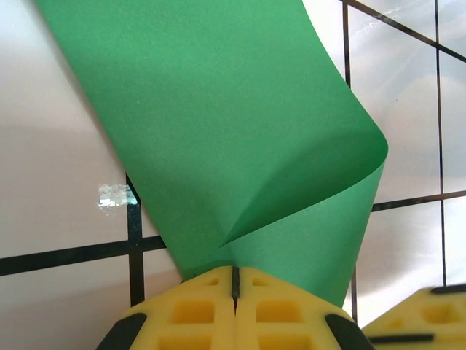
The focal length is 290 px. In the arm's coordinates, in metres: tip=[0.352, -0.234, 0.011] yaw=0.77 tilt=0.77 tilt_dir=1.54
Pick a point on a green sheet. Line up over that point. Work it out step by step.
Green sheet: at (251, 153)
Where the gripper would land: (231, 279)
Gap right in the picture ≈ 0.006 m
Gap up in the picture ≈ 0.043 m
Picture right, in the arm's axes = (cos(yaw), sin(yaw)) = (cos(0.77), sin(0.77)) = (0.718, 0.696)
Picture up, in the arm's axes = (-sin(yaw), cos(yaw)) = (-0.696, 0.718)
Move = gap right × picture right + gap up × picture up = 0.006 × (0.718, 0.696) + 0.043 × (-0.696, 0.718) = (-0.026, 0.035) m
Goal = tip + move = (0.352, -0.234) + (-0.026, 0.035) = (0.326, -0.199) m
Distance to move = √((-0.026)² + 0.035²) = 0.044 m
Lined up to begin with (within 0.02 m)? 0.044 ≥ 0.02, so no
